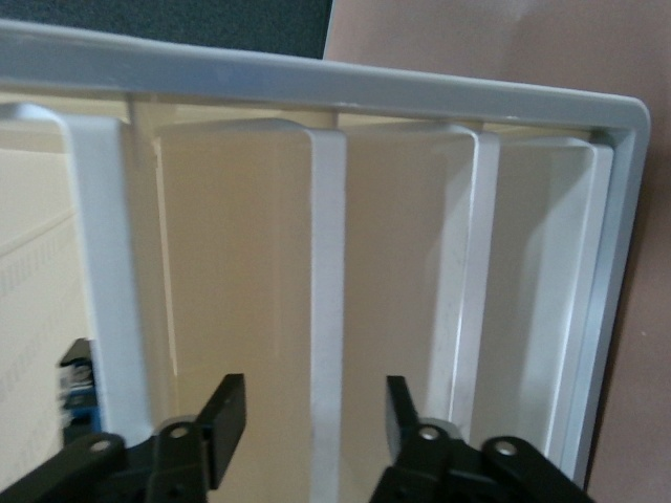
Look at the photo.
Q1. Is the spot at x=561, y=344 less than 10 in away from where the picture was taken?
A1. Yep.

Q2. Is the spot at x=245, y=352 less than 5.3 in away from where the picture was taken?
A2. Nope.

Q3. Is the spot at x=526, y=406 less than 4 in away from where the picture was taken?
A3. Nope.

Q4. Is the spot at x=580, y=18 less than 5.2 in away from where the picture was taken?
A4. Nope.

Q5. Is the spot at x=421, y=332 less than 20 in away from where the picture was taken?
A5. Yep.

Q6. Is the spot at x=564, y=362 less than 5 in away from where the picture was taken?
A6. Nope.

